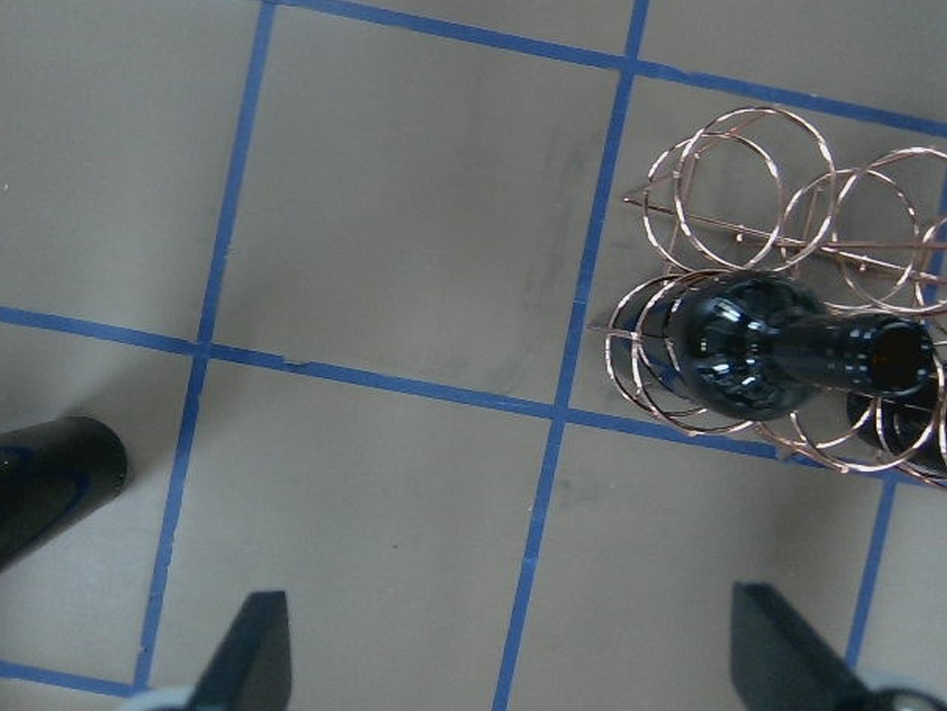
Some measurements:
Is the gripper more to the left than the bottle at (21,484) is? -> Nope.
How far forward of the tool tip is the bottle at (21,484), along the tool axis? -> Roughly 0.202 meters.
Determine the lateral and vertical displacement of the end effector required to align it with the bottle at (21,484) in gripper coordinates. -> 0.229 meters left, 0.040 meters down.
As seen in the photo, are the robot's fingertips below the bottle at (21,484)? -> Yep.
